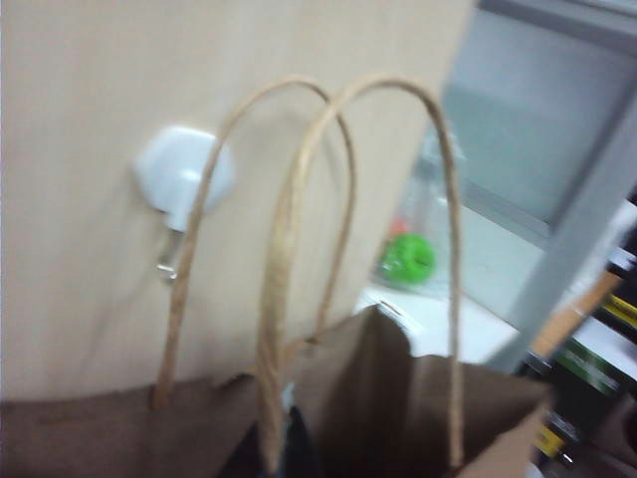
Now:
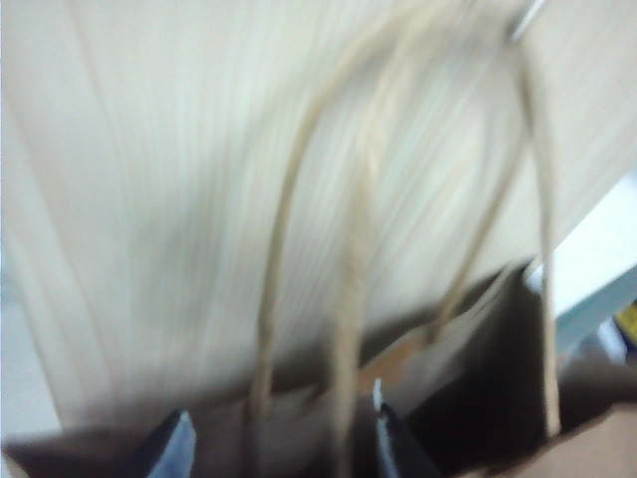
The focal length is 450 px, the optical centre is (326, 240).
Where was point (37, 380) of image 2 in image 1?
out of view
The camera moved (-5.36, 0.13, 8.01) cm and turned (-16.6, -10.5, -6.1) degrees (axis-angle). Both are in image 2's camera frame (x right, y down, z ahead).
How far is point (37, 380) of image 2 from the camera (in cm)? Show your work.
In image 1: out of view, so can't triangulate
Depth by eye ≈ 23.3 cm
